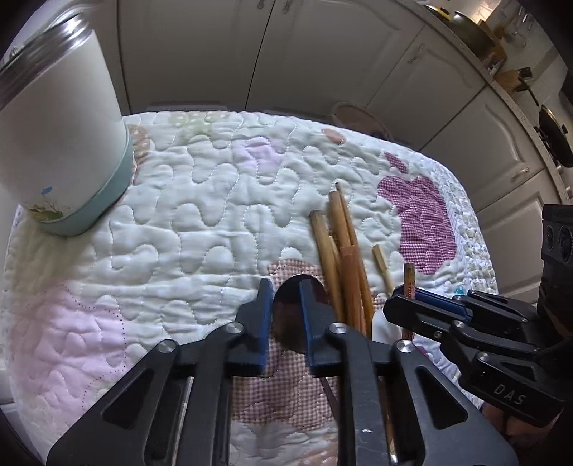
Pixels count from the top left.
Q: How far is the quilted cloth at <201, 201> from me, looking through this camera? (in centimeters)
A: 14.0
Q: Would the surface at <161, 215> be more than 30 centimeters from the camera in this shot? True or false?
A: false
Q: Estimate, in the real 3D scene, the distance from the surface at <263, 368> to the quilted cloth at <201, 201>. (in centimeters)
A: 11.1
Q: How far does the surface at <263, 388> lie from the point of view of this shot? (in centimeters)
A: 10.7
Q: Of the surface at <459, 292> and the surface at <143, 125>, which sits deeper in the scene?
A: surface at <459, 292>
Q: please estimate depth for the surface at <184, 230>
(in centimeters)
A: 13.0
